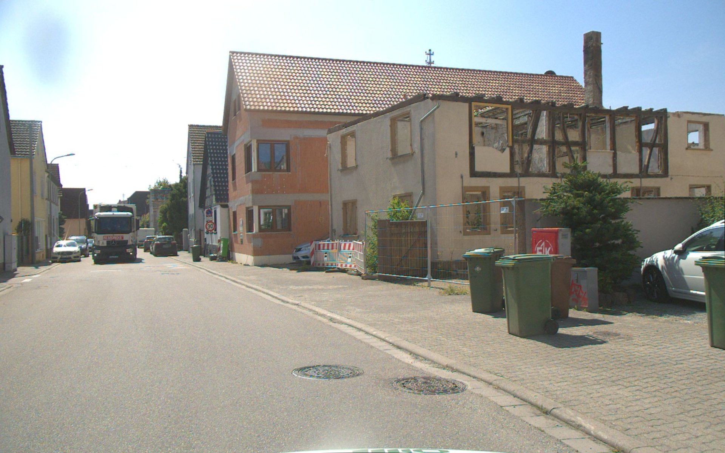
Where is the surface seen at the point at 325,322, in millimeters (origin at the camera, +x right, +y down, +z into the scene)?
(-745, 1648, 10622)

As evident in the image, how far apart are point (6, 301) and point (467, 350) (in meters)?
13.3

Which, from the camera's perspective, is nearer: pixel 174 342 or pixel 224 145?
pixel 174 342

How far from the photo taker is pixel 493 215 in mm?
19423

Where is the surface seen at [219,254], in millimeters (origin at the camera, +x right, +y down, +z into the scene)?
(-8815, 1782, 36164)

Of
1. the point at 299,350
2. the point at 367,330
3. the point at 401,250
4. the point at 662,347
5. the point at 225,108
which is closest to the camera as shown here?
the point at 662,347

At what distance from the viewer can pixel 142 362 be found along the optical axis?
274 inches

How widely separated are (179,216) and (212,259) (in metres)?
27.5

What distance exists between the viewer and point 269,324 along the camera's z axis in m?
10.1

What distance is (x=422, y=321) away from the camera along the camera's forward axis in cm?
1016

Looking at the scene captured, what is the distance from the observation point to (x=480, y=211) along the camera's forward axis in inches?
786

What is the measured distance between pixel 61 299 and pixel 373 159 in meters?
11.1

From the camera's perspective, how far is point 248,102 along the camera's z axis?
94.8 feet

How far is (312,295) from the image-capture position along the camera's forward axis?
49.8 feet

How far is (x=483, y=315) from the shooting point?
10258 millimetres

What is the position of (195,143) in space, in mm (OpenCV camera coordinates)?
(-13893, -6071, 48862)

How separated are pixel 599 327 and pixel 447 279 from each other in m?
8.79

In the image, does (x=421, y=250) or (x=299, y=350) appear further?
(x=421, y=250)

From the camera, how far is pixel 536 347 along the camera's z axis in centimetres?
764

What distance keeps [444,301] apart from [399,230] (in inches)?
235

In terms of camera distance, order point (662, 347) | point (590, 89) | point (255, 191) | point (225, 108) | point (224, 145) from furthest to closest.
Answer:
1. point (224, 145)
2. point (225, 108)
3. point (255, 191)
4. point (590, 89)
5. point (662, 347)

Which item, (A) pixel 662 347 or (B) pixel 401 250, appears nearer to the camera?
(A) pixel 662 347

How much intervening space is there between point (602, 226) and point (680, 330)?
10.4ft
